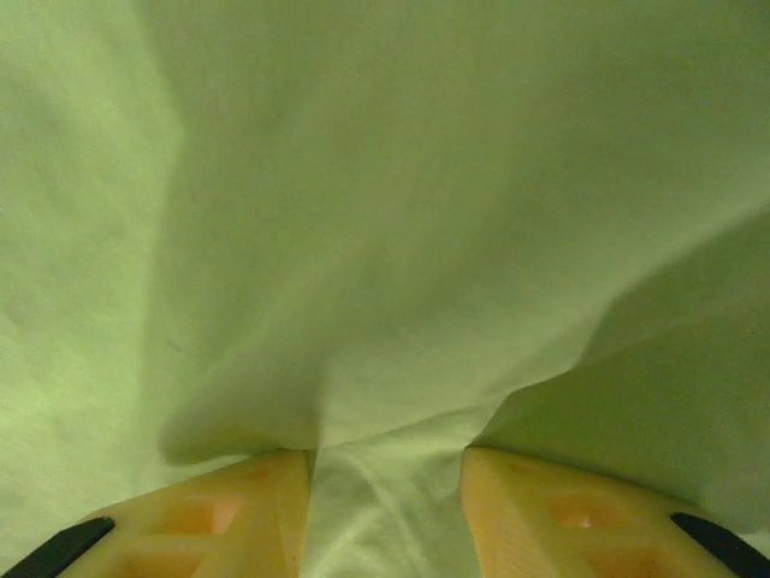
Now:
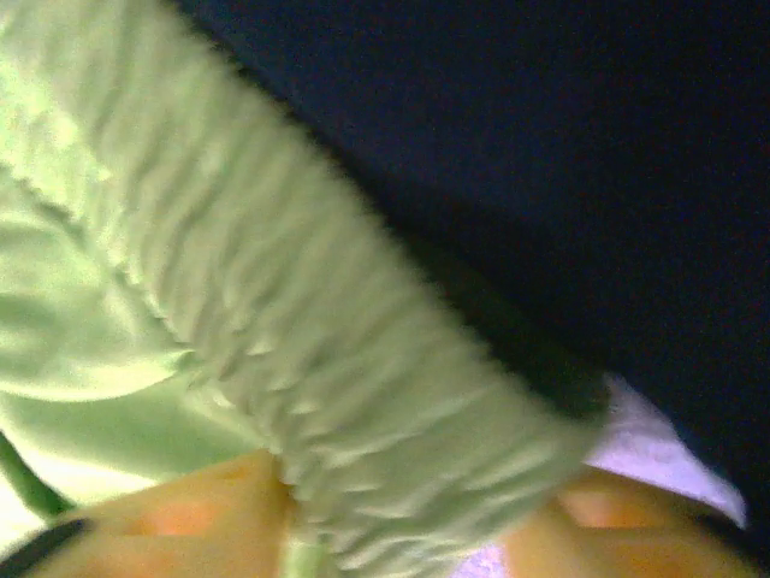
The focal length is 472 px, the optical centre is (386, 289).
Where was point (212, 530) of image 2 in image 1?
on the gripper
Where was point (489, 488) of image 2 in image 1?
moved
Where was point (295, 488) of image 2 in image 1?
moved
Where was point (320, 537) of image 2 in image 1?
moved
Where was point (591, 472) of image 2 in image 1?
on the gripper
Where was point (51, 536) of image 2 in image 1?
on the gripper
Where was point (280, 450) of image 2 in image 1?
moved
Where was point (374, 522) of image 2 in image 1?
out of view
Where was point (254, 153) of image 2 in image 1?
out of view
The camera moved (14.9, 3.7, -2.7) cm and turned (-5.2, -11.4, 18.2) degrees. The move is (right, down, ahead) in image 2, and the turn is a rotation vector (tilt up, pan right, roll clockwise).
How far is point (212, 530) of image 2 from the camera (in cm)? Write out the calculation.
Match in image 1: it moves with the camera, so can't triangulate
Depth ≈ 6.3 cm
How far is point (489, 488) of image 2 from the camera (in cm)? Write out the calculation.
Match in image 1: it moved, so can't triangulate
Depth ≈ 7.0 cm
